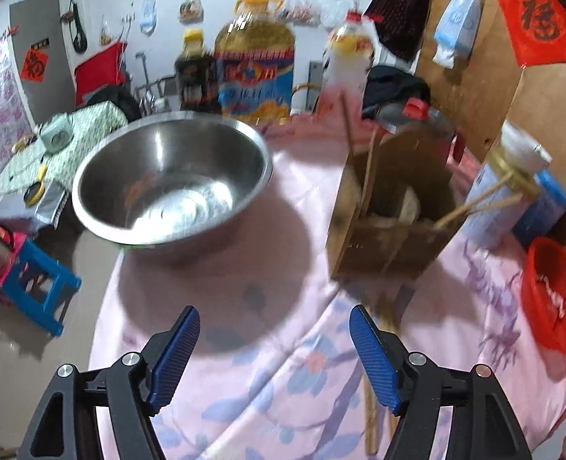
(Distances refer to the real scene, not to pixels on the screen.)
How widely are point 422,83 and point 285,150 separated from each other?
835 mm

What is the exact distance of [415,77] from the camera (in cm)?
82.8

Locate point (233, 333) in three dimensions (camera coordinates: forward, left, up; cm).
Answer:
(26.8, 5.8, -12.0)

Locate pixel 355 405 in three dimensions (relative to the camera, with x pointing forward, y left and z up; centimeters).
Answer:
(21.8, -8.3, -19.3)

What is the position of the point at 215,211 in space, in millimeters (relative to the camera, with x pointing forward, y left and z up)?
(380, 105, 30)

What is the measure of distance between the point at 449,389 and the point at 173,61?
9.142ft

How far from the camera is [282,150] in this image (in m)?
0.506

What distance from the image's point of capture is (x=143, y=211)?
365mm

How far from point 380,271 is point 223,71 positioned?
458 millimetres

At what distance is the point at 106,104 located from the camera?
1.270 m

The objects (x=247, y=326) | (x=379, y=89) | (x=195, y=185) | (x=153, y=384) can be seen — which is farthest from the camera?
(x=379, y=89)

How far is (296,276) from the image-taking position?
12.74 inches

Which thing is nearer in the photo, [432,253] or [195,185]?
[432,253]

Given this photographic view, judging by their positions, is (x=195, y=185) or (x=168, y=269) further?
(x=195, y=185)

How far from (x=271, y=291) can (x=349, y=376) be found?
14.4cm

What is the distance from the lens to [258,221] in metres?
0.379

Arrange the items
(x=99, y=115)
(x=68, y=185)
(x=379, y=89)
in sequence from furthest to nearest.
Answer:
(x=99, y=115), (x=68, y=185), (x=379, y=89)

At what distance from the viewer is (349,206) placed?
0.791 ft

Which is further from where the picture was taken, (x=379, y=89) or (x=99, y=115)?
(x=99, y=115)

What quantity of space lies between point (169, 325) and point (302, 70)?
2.537 metres

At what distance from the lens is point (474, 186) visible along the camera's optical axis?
0.370 m

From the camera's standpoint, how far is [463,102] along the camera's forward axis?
662 mm

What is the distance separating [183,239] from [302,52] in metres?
2.459
